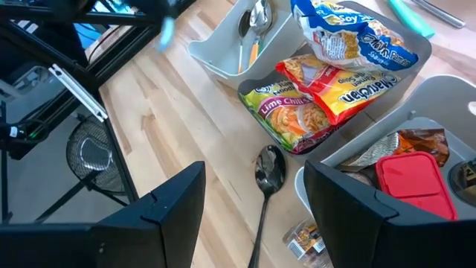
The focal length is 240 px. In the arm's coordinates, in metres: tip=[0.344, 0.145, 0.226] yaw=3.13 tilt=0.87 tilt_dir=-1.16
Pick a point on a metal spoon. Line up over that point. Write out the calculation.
Metal spoon: at (270, 168)
Going straight down, the gripper lands at: (327, 214)
Offset right in the picture ≈ -0.063 m
Offset up in the picture ≈ 0.059 m
Picture right, in the arm's axes = (cos(yaw), sin(yaw)) = (cos(3.13), sin(3.13)) = (-1.000, 0.012)
Picture up, in the arm's axes = (-sin(yaw), cos(yaw)) = (-0.012, -1.000)
Move = offset right × picture right + offset up × picture up = -0.063 × (-1.000, 0.012) + 0.059 × (-0.012, -1.000) = (0.062, -0.060) m
Target = tip + move = (0.344, 0.145) + (0.062, -0.060) = (0.406, 0.085) m
Distance to move = √(0.062² + (-0.060)²) = 0.086 m
Lined up to begin with (within 0.02 m)? 0.086 ≥ 0.02, so no
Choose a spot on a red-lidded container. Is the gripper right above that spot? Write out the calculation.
Red-lidded container: at (410, 179)
Going straight down, the gripper lands at: (327, 214)
Offset right in the picture ≈ 0.083 m
Offset up in the picture ≈ 0.020 m
Picture right, in the arm's axes = (cos(yaw), sin(yaw)) = (cos(3.13), sin(3.13)) = (-1.000, 0.012)
Picture up, in the arm's axes = (-sin(yaw), cos(yaw)) = (-0.012, -1.000)
Move = offset right × picture right + offset up × picture up = 0.083 × (-1.000, 0.012) + 0.020 × (-0.012, -1.000) = (-0.083, -0.019) m
Target = tip + move = (0.344, 0.145) + (-0.083, -0.019) = (0.261, 0.126) m
Distance to move = √((-0.083)² + (-0.019)²) = 0.085 m
Lined up (within 0.02 m)? 0.085 ≥ 0.02, so no
